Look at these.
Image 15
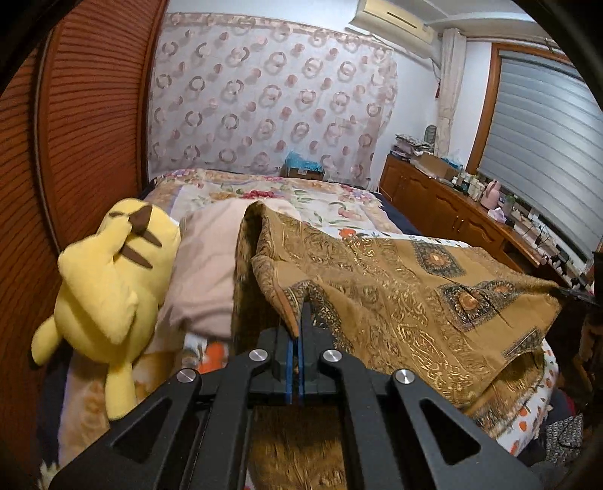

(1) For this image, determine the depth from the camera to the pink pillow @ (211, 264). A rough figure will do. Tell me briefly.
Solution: Around 250 mm.
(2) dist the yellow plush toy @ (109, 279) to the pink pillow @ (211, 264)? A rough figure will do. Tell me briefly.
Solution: Estimated: 212 mm.
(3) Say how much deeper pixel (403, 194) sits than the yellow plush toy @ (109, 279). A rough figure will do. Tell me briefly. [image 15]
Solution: by 1700 mm
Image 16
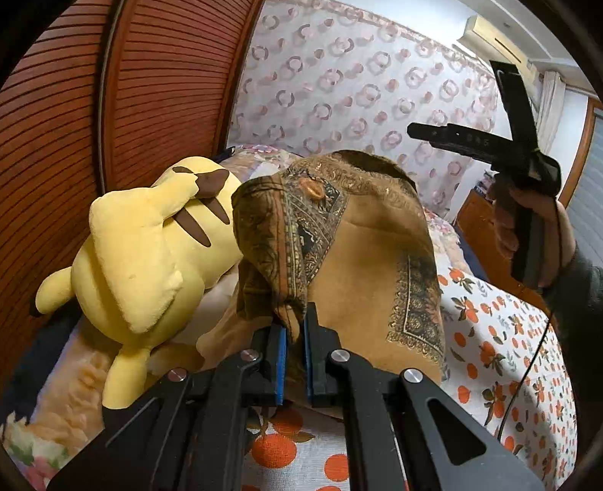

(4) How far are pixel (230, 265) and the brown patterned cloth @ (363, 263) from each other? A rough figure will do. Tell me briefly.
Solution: About 334 mm, straight-line.
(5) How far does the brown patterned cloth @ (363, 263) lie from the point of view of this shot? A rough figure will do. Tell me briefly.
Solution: Somewhere near 155 mm.
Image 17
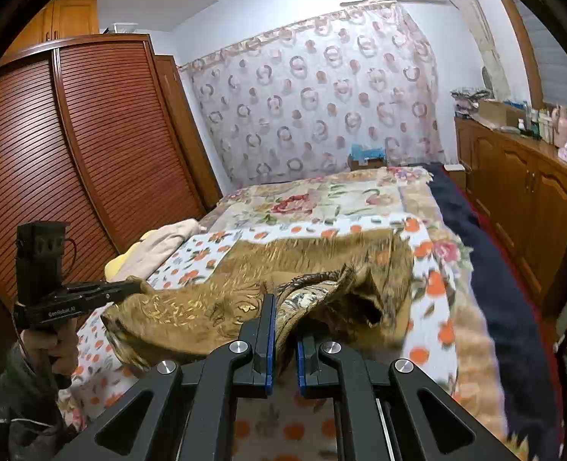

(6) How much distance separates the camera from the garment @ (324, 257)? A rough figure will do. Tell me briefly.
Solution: Estimated at 326 mm.
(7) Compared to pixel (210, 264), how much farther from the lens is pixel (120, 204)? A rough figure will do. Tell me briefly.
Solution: 513 mm behind.
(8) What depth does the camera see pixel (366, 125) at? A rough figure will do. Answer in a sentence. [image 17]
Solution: I'd say 1811 mm.
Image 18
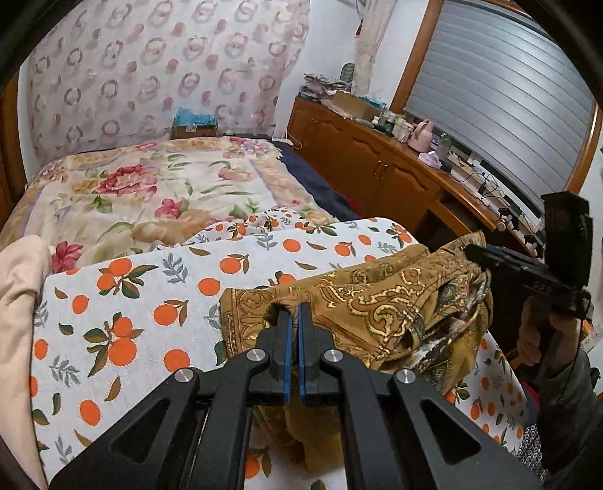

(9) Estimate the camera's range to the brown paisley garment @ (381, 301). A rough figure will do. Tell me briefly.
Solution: 154 mm from the camera.
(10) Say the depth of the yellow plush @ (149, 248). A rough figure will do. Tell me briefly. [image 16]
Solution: Close to 247 mm.
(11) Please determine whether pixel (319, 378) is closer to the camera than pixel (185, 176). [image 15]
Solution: Yes.
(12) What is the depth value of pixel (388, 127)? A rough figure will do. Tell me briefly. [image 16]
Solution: 1679 mm, roughly.
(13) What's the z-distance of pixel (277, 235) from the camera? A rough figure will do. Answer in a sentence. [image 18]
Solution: The depth is 269 mm.
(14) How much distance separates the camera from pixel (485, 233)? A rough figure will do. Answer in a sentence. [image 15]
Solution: The camera is 1149 mm from pixel (485, 233).
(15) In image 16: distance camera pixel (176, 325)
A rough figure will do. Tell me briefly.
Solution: Approximately 316 mm.
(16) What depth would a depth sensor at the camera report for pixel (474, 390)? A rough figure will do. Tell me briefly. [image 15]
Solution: Approximately 115 mm.
